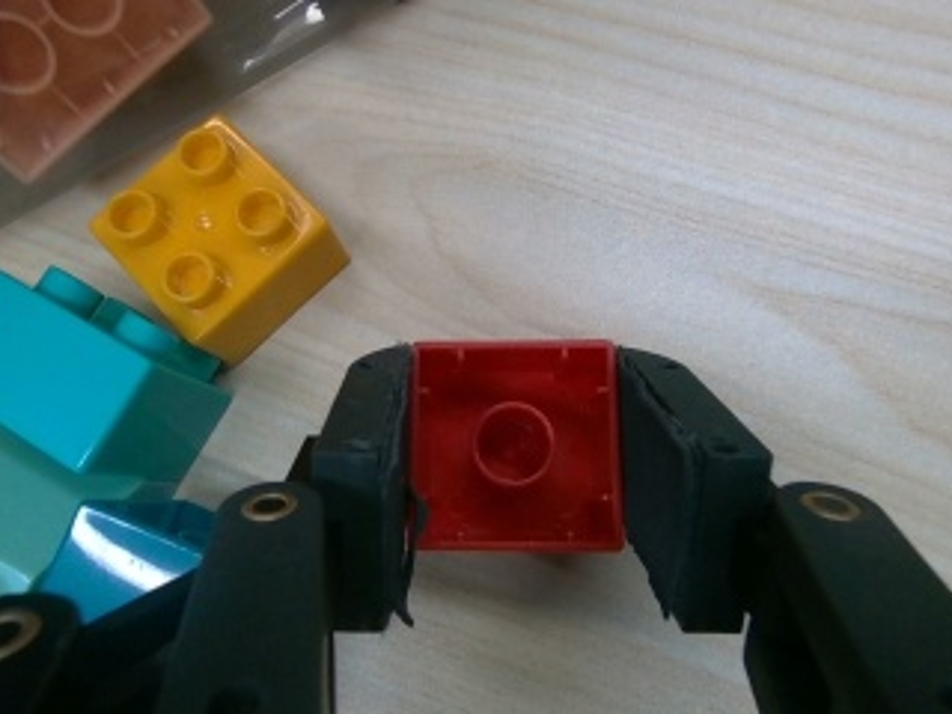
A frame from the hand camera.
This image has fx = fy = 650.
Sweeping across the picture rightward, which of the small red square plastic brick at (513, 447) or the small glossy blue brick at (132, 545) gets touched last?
the small red square plastic brick
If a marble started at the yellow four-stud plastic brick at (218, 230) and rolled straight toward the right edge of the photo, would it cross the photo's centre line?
yes
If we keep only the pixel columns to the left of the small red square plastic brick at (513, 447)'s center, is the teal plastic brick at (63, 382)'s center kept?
yes
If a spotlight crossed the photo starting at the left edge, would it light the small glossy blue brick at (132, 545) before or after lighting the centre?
before
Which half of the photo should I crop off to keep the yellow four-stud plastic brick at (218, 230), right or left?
right
